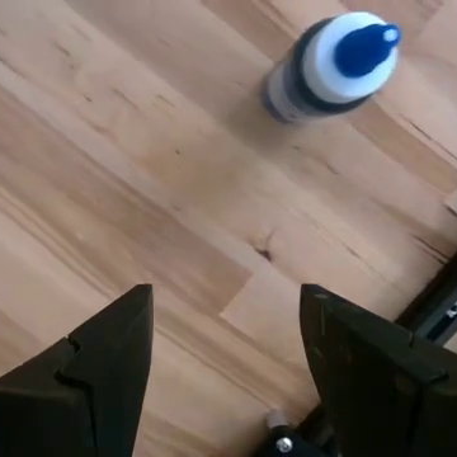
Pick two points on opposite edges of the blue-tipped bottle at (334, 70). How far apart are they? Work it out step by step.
Real size ≈ 3.3 cm
Endpoints: (303, 33), (361, 102)
Size in the image = √((361 - 303)² + (102 - 33)²) = 90 px
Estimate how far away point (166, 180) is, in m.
0.236
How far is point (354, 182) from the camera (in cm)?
23.2
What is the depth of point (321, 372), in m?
0.091
